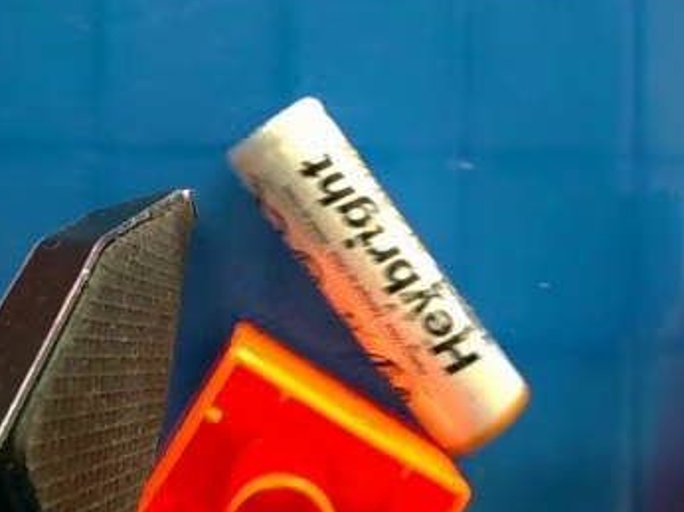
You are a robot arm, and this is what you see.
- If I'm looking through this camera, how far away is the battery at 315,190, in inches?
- Along the camera's viewing axis, the battery at 315,190 is 4.2in out.
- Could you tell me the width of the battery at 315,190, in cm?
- Edge to edge, the battery at 315,190 spans 1.5cm.
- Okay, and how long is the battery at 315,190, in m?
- The longest measurement of the battery at 315,190 is around 0.053m.
